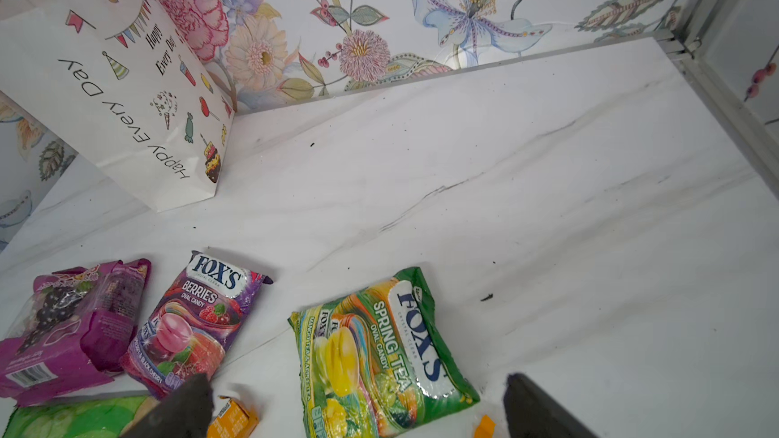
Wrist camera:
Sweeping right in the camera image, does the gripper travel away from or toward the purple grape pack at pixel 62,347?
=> away from
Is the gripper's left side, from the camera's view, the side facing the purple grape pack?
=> yes
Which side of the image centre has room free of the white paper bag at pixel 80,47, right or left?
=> right
